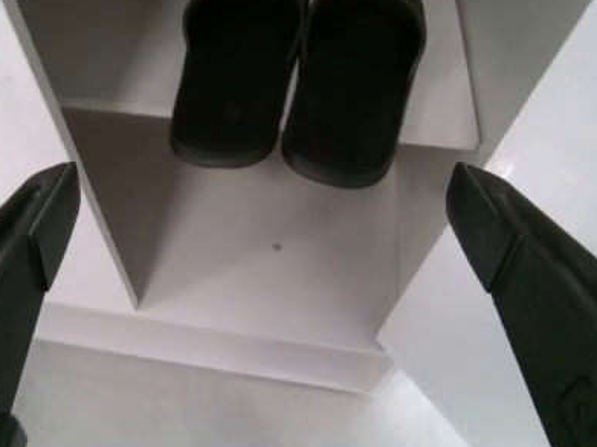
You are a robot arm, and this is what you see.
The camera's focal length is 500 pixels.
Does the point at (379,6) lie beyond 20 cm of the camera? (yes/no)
Yes.
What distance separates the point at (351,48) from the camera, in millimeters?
338 mm.
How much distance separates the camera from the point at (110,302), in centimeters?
50.3 cm.
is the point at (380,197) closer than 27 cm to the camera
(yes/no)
No.
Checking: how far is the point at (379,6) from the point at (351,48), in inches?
1.4 in.
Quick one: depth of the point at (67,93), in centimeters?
32.8 cm.
